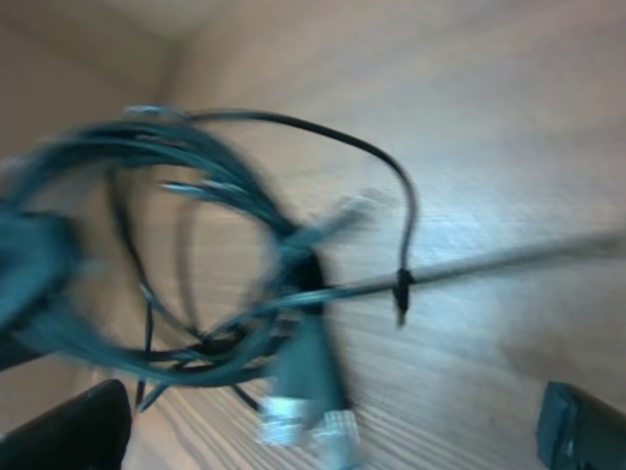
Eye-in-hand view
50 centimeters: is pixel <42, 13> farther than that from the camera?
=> yes
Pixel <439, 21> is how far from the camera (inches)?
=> About 13.7 inches from the camera.
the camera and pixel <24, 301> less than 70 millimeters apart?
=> no
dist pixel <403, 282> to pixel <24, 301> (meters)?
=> Looks like 0.224 meters.
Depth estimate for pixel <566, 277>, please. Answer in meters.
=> Looks like 0.226 meters.
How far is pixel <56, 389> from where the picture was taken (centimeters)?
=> Somewhere near 83.2 centimeters.
